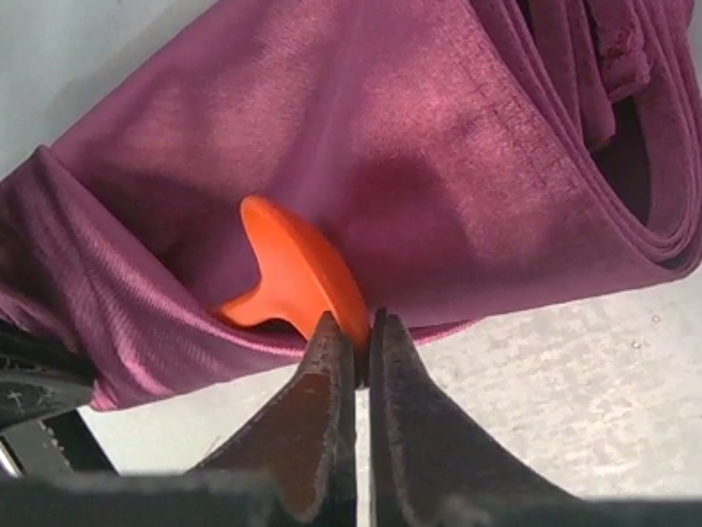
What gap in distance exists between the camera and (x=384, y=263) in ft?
0.484

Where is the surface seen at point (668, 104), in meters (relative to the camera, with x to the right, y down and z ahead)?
(0.053, -0.027, 0.127)

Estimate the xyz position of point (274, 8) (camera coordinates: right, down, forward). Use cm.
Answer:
(-1.7, -5.6, 16.6)

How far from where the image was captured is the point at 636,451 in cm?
18.3

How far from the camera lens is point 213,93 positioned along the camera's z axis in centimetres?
18.8

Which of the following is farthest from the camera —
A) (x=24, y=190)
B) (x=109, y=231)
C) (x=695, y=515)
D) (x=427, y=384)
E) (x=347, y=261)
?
(x=24, y=190)

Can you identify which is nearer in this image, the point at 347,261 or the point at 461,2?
the point at 461,2

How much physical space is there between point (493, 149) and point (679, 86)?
0.035 meters

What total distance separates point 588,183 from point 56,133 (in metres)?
0.193

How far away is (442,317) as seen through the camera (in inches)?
5.93

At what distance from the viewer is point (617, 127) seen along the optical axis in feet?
0.434

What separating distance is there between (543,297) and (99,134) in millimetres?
138

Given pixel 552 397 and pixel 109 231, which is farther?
pixel 109 231

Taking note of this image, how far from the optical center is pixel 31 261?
0.251 meters

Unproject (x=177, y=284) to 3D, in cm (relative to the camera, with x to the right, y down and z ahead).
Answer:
(-4.7, 0.6, 21.3)

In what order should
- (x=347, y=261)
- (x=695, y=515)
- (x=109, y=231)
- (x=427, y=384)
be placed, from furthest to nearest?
(x=109, y=231), (x=347, y=261), (x=427, y=384), (x=695, y=515)

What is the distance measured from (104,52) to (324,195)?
0.108 m

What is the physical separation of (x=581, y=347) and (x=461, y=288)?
0.176 ft

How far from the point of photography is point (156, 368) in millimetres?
242

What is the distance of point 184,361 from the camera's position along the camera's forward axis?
0.230 metres

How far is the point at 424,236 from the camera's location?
139mm

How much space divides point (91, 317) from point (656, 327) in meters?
0.169

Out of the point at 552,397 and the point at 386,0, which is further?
the point at 552,397
